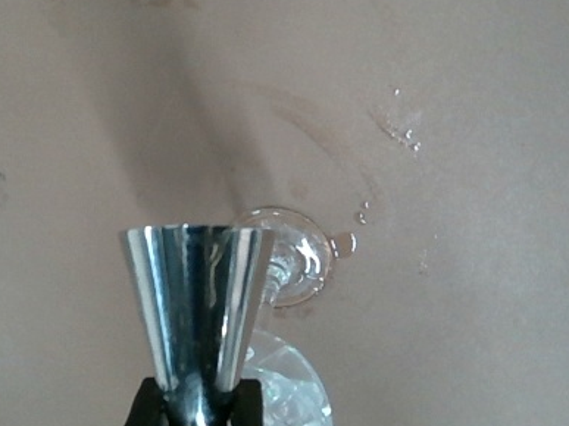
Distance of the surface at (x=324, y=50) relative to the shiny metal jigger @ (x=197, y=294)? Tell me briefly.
Roughly 7.9 inches.
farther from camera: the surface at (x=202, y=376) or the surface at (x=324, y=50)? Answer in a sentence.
The more distant is the surface at (x=324, y=50).
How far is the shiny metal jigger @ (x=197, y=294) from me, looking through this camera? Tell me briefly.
5.1 inches from the camera.
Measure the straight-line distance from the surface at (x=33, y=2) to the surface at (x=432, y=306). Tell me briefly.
About 11.4 inches.
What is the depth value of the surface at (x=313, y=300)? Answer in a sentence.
It's about 14.2 inches away.
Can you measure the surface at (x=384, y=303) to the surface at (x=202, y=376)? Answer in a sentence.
It comes to 9.4 inches.
